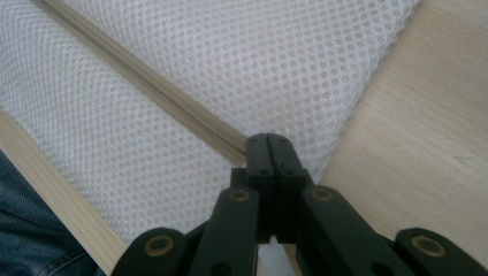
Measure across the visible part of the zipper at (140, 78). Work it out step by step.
Actual size ~ 1.1 cm
Edge pixels: (135, 85), (149, 67)
Size in the image = sqrt((149 - 135)**2 + (85 - 67)**2) = 23 px
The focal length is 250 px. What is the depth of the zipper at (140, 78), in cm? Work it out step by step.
Depth = focal length * actual size / size in the image = 250 * 1.1 / 23 = 12.0 cm
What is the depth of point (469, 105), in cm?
9.8
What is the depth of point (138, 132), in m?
0.11
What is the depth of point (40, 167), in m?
0.15
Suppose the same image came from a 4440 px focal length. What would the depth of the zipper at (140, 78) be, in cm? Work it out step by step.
Depth = focal length * actual size / size in the image = 4440 * 1.1 / 23 = 212.3 cm
